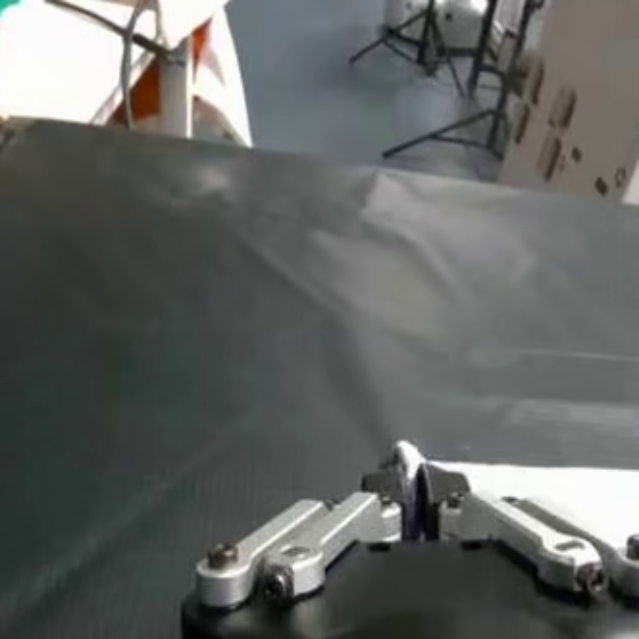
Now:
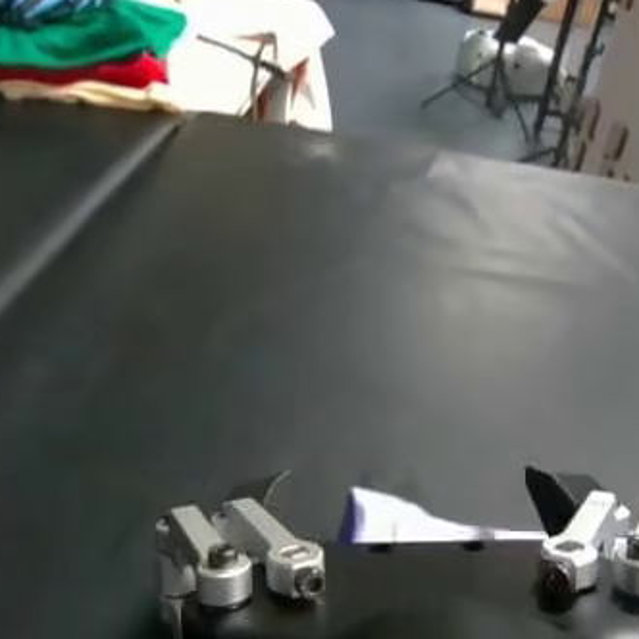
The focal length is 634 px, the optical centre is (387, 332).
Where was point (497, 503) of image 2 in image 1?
out of view
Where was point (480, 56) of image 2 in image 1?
[409, 7]
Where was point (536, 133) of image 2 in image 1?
[471, 90]
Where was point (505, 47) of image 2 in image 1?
out of view
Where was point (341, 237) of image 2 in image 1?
[241, 343]
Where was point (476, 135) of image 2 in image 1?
[408, 94]
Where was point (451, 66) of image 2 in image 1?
[379, 18]
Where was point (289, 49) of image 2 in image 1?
[180, 12]
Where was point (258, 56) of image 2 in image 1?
[131, 28]
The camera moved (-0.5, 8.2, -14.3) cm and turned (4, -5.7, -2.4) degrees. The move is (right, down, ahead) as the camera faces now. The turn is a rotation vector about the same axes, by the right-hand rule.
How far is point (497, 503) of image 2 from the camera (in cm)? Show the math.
In image 1: out of view, so can't triangulate
Depth ≈ 25.8 cm
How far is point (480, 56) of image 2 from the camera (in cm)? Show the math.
In image 1: (409, 7)
Lens distortion: small
Without the rotation = (409, 7) rotated by (-4, 5.7, 2.4) degrees = (483, 61)
Parallax in y = 61 - 56 = 5 px, too small to triangulate
Depth ≈ 355.3 cm
